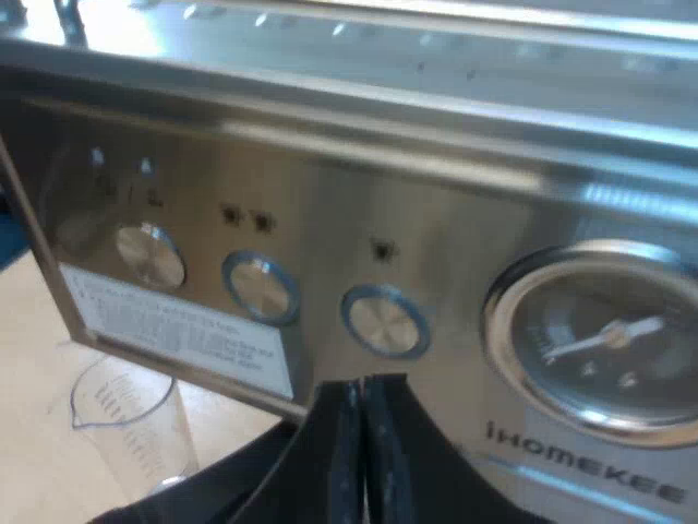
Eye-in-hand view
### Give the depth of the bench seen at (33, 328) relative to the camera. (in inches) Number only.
21.3

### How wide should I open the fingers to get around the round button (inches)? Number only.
0.8

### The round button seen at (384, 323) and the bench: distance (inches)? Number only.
19.0

